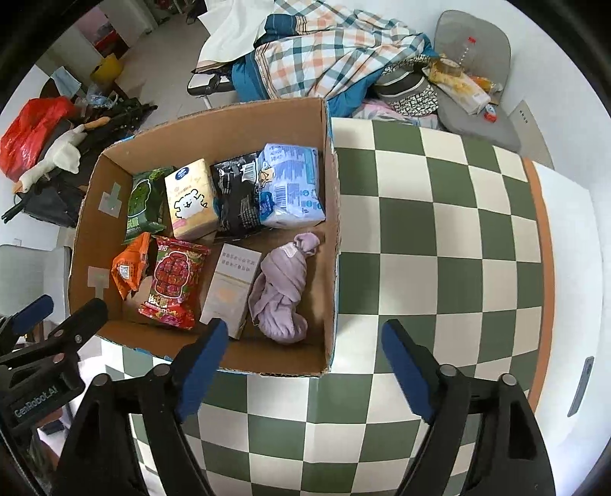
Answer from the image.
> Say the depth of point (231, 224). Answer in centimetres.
26.4 cm
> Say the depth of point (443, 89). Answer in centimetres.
60.8 cm
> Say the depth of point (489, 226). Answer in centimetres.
26.8 cm
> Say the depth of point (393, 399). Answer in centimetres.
24.9 cm
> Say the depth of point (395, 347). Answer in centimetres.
9.4 cm
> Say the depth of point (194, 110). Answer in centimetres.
124.0 cm
